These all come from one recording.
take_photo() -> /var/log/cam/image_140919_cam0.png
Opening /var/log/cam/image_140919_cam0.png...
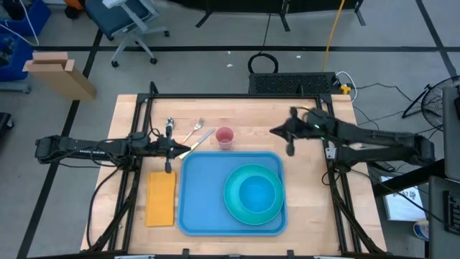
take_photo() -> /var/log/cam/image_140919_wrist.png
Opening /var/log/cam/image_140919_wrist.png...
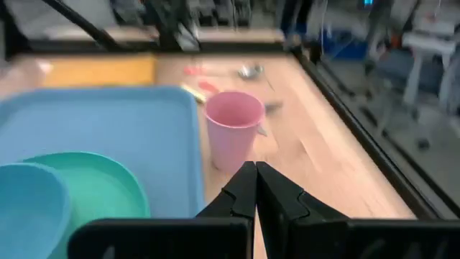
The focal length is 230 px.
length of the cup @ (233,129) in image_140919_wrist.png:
4 in
